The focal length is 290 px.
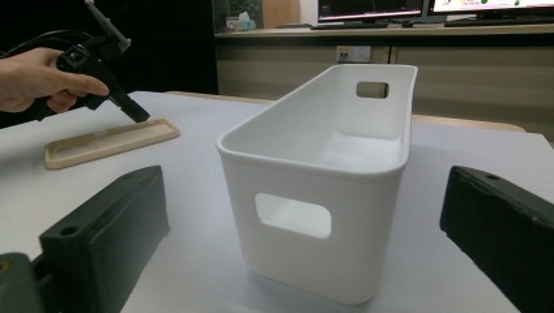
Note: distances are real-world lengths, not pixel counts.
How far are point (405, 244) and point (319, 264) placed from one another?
0.096 metres

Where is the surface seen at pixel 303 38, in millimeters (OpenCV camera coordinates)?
(118, -510, 1228)

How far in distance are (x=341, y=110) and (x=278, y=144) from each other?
0.178 m

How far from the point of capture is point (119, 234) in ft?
0.217

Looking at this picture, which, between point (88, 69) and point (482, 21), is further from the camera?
point (482, 21)

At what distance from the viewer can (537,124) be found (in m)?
1.257

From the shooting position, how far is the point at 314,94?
0.292m

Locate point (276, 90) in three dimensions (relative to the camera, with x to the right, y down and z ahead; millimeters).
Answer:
(-2, -400, 1739)

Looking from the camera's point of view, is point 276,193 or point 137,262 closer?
point 137,262

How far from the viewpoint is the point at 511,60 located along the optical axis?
120.4cm

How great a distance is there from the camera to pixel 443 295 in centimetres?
17.6

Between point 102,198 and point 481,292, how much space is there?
0.701ft

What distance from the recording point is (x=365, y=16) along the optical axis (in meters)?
1.670

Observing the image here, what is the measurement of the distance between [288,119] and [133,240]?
181mm

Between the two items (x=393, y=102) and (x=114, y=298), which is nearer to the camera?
(x=114, y=298)

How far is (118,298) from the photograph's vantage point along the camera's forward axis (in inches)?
2.63

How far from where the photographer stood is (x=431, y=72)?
4.436 feet
